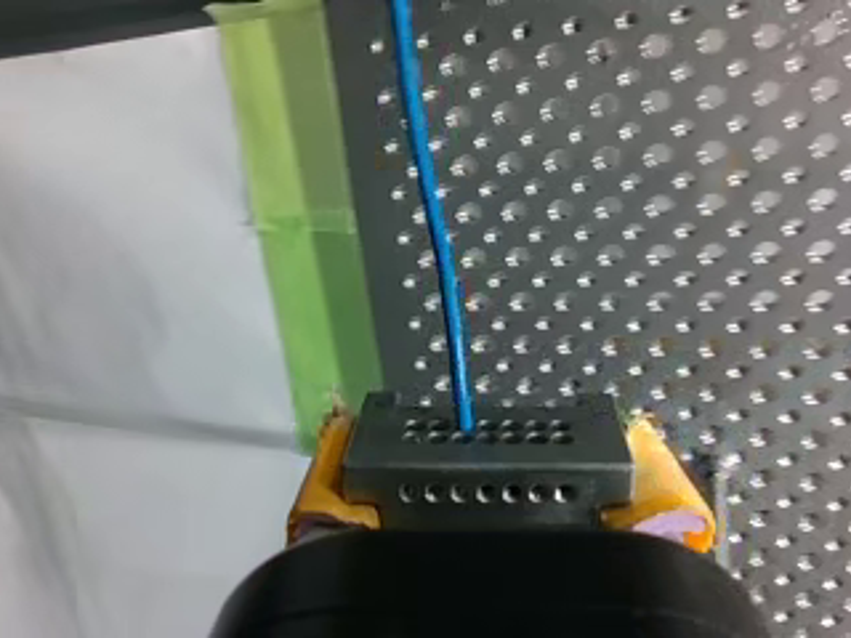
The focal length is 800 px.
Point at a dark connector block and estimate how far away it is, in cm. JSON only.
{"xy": [487, 445], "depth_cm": 12.3}
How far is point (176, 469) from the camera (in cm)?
44.4
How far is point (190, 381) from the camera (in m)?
0.418
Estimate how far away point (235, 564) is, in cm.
45.7
